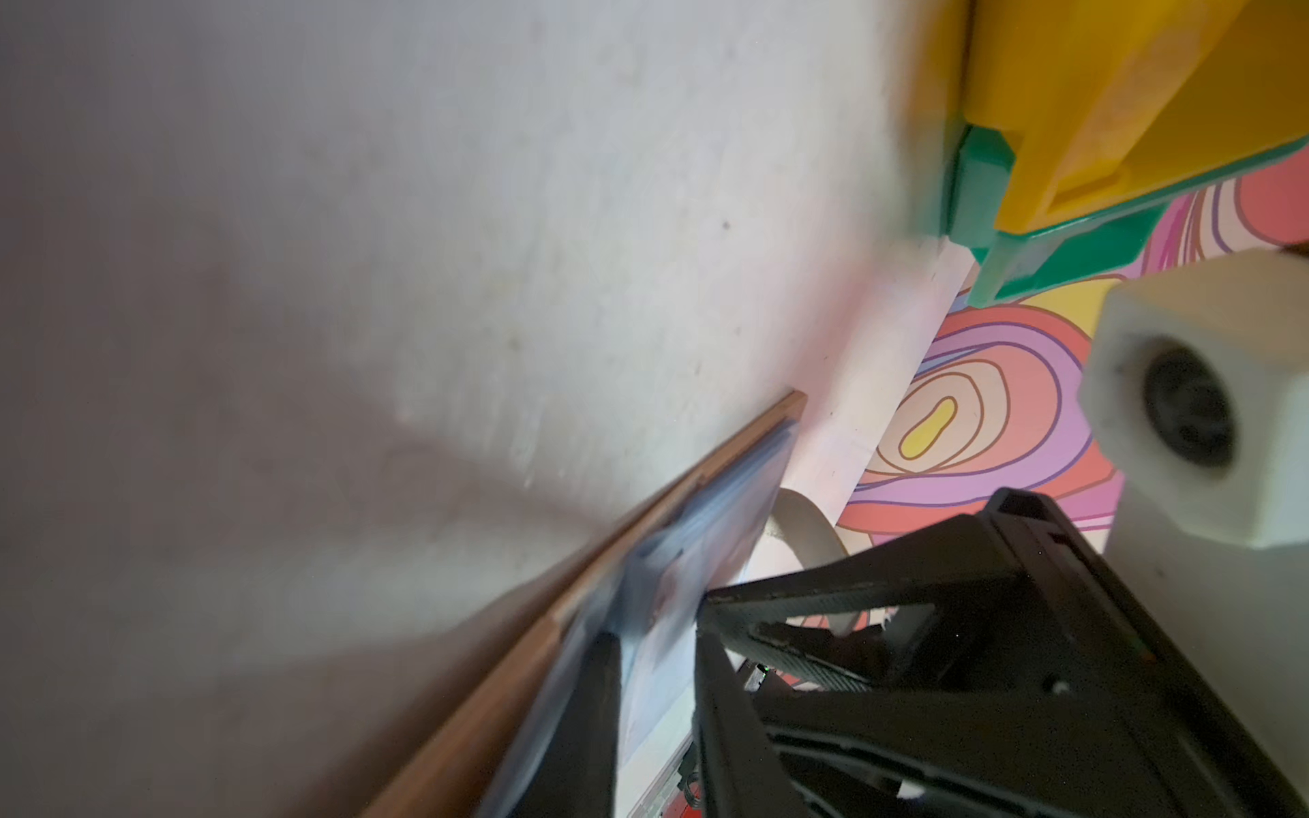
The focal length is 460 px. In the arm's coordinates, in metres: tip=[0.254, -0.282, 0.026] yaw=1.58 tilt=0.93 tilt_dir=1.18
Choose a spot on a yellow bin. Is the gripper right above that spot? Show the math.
Yellow bin: pixel (1129, 95)
Spot straight below the gripper: (630, 636)
Error right in the image: about 0.115 m
Error up in the image: about 0.080 m
Image right, in the arm's axes = (cos(yaw), sin(yaw)) = (cos(1.58), sin(1.58)) = (-0.009, 1.000)
Image up, in the arm's axes = (-sin(yaw), cos(yaw)) = (-1.000, -0.009)
Move = error right * image right + error up * image up = 0.115 * (-0.009, 1.000) + 0.080 * (-1.000, -0.009) = (-0.081, 0.114) m
New position = tip + move = (0.254, -0.282) + (-0.081, 0.114) = (0.173, -0.168) m
Length of the move = sqrt((-0.081)^2 + 0.114^2) = 0.140 m
Lined up (within 0.02 m)? 0.140 >= 0.02, so no
